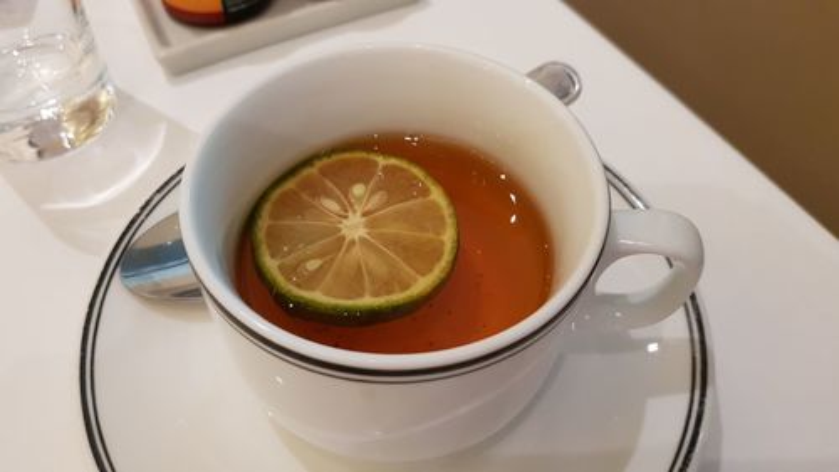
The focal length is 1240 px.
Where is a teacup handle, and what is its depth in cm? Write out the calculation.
Position in the image: (638, 242)
Opposite edges: (609, 325), (680, 215)
Span in pixels = √((680 − 609)² + (325 − 215)²) = 131 px
Physical span ≈ 2.6 cm
Distance = focal length × physical span / span in pixels = 1240 × 2.6 / 131 = 24.6 cm
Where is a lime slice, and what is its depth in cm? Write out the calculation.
Position in the image: (354, 237)
Opposite edges: (254, 242), (457, 232)
Span in pixels = √((457 − 254)² + (242 − 232)²) = 203 px
Physical span ≈ 4.8 cm
Distance = focal length × physical span / span in pixels = 1240 × 4.8 / 203 = 29.3 cm
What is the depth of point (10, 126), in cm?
34.9
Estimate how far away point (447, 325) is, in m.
0.285
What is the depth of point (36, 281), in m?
0.310
